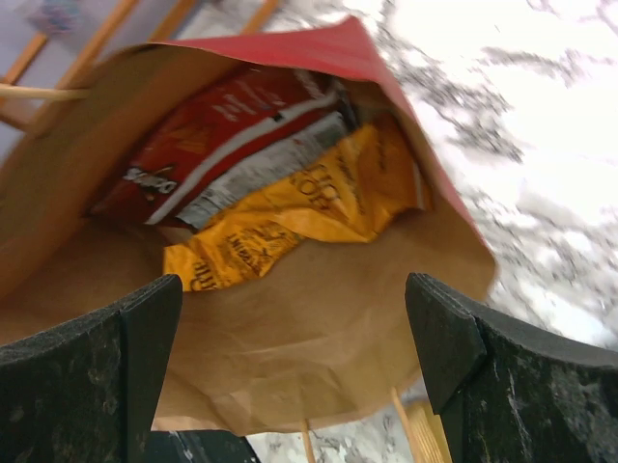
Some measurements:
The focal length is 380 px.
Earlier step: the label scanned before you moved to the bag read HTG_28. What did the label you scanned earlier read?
The label I scanned earlier read HTG_28.
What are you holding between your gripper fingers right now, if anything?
Nothing
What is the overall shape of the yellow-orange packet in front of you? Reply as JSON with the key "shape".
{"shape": "long and narrow"}
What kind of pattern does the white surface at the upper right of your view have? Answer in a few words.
Grey marbled veining
By how much, and which way, is the yellow packet at 290,217 off to the side of the gripper?
Around 0.010 m left.
